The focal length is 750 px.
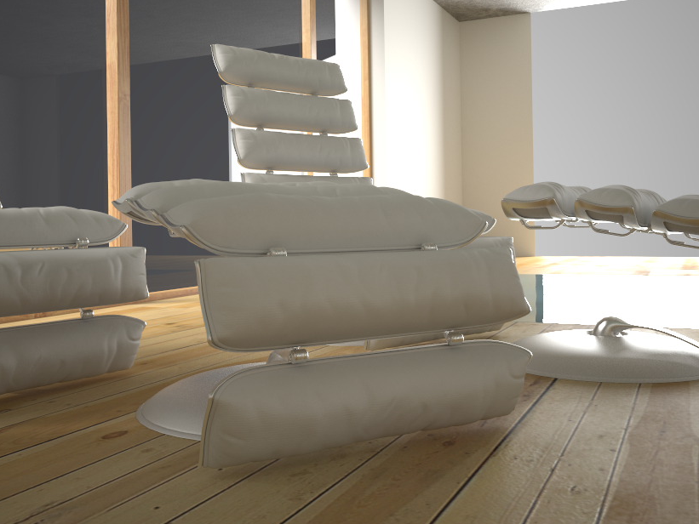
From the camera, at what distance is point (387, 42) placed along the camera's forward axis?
5941 mm

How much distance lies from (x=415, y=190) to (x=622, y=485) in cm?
563

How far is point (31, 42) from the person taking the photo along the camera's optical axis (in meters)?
2.93

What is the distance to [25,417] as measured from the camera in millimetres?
1402

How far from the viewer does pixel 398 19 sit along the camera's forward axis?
6.16 meters

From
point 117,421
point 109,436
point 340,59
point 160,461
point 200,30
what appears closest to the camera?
point 160,461

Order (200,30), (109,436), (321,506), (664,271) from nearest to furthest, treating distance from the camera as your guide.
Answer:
(321,506), (109,436), (200,30), (664,271)

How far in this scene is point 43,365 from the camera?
155cm

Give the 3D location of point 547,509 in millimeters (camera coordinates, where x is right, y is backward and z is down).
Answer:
(235, -915, 294)

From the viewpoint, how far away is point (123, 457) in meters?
1.15

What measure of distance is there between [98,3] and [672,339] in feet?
8.86

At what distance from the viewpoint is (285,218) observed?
1.16 m

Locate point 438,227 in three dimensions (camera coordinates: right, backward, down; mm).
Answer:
(154, -1307, -60)

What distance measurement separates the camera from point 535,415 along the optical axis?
4.44 ft

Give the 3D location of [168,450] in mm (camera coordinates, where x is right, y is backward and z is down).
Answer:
(-279, -1180, 290)

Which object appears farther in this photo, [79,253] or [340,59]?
[340,59]

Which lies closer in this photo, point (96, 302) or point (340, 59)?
point (96, 302)

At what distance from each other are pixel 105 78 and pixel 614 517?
9.84 feet

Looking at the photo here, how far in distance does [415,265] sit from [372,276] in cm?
8

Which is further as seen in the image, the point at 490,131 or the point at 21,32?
the point at 490,131

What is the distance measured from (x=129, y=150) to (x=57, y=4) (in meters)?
0.70

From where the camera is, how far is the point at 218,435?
40.1 inches

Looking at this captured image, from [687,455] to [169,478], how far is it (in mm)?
739
